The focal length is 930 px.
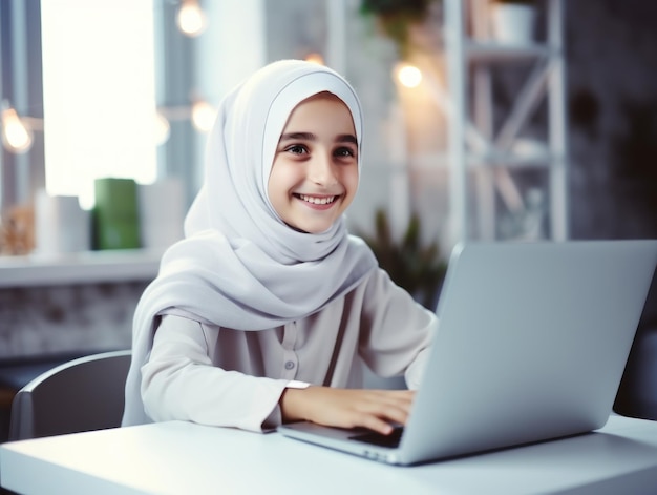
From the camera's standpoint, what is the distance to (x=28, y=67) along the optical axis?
2883 millimetres

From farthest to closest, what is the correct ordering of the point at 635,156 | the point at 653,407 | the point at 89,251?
the point at 635,156 → the point at 89,251 → the point at 653,407

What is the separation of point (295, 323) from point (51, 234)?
1410 millimetres

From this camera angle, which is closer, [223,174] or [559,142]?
[223,174]

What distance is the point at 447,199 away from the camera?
151 inches

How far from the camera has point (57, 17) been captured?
9.66 ft

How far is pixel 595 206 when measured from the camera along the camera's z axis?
4.68m

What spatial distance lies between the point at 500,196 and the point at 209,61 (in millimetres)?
1540

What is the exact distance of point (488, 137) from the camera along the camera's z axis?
412cm

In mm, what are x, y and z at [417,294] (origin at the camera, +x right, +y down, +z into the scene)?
(322, 171, 3379)

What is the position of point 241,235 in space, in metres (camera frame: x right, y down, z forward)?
(-0.13, -0.02, 1.38)

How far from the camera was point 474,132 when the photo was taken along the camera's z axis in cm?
374

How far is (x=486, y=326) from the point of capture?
2.68 ft

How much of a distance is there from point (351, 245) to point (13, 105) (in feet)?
5.88

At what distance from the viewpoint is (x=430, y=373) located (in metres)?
0.79

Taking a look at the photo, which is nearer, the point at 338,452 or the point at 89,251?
the point at 338,452

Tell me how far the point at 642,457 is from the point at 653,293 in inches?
140

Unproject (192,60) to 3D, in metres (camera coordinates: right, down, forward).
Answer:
(-0.49, -0.67, 3.34)

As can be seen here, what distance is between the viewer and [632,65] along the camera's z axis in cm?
487

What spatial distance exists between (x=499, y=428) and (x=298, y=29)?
2.64 m

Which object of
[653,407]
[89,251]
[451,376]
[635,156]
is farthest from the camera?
[635,156]

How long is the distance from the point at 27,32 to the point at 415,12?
143 centimetres

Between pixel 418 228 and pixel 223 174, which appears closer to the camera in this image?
pixel 223 174
